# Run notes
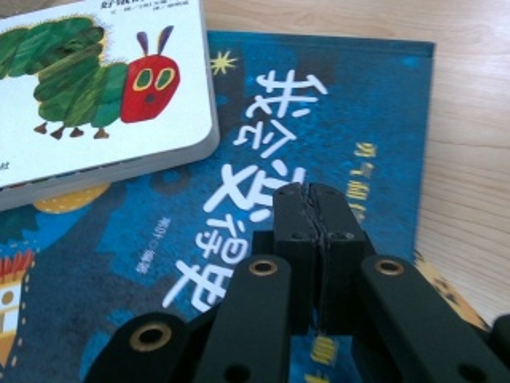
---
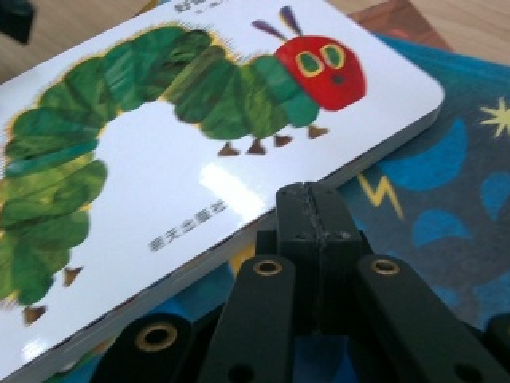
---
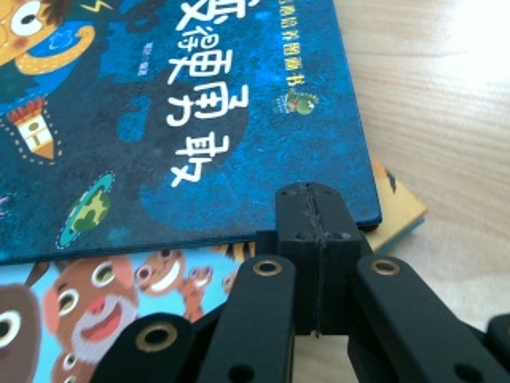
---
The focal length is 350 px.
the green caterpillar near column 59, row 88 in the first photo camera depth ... 16.9cm
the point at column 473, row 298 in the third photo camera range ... 11.4cm
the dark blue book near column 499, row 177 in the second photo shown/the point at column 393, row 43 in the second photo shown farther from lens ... the point at column 393, row 43 in the second photo shown
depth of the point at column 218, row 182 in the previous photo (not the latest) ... 10.2cm
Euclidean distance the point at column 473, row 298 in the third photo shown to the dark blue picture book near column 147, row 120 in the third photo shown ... 13.6cm
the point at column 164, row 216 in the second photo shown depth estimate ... 9.9cm
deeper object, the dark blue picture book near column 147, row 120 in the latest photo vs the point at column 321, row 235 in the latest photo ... the dark blue picture book near column 147, row 120 in the latest photo
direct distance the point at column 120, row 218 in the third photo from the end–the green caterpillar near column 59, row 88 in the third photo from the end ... 7.6cm
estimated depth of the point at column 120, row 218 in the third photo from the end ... 14.1cm
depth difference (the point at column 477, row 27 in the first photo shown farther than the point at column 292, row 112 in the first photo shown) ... 4.2cm
